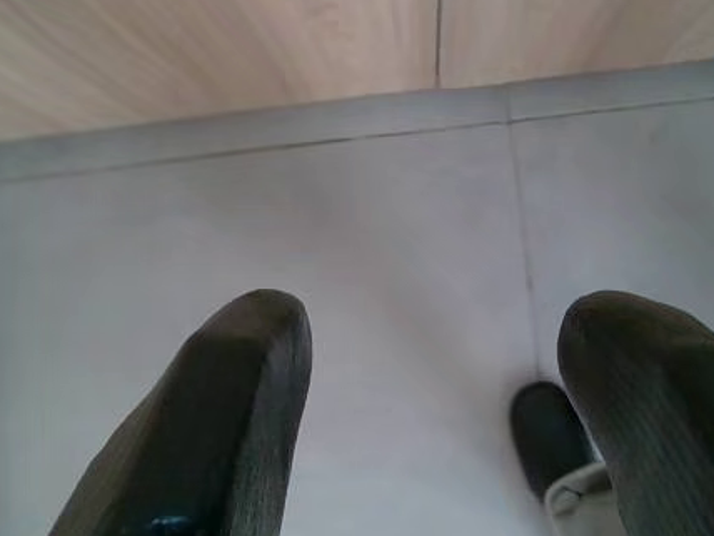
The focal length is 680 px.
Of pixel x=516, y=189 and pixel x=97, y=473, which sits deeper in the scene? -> pixel x=516, y=189
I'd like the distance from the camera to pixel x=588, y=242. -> 65.2cm
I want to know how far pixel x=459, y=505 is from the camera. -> 64.9cm
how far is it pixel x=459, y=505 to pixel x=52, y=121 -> 53.4cm
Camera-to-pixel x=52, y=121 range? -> 63.8cm
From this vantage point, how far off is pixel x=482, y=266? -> 66.3cm
